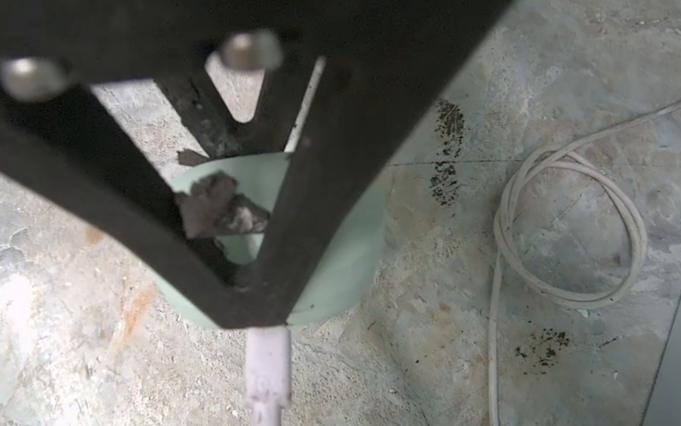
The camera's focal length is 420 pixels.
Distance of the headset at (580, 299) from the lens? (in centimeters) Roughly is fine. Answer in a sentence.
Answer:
The z-distance from the camera to the headset at (580, 299) is 22 centimeters.
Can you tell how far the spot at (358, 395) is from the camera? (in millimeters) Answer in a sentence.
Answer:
The estimated depth of the spot at (358, 395) from the camera is 196 millimeters.
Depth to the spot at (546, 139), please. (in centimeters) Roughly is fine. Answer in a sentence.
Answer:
The range from the camera to the spot at (546, 139) is 25 centimeters.
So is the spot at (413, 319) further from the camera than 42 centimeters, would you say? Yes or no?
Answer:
No
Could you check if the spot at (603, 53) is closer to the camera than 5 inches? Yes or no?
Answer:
No
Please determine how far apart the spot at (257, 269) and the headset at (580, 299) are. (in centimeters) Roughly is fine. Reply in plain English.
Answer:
Straight-line distance, the spot at (257, 269) to the headset at (580, 299): 19 centimeters.
